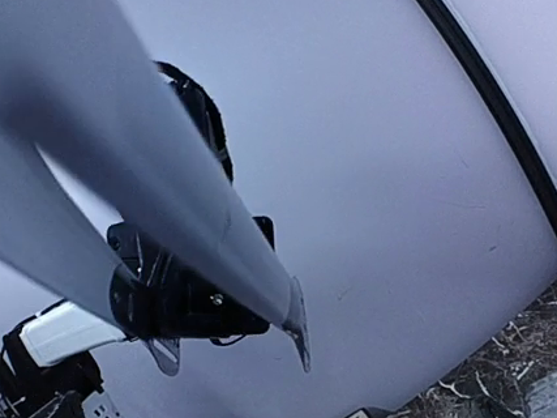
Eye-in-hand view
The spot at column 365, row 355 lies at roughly 732 mm from the camera.
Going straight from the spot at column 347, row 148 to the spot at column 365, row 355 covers 353 mm.
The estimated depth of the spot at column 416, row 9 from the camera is 724 mm.
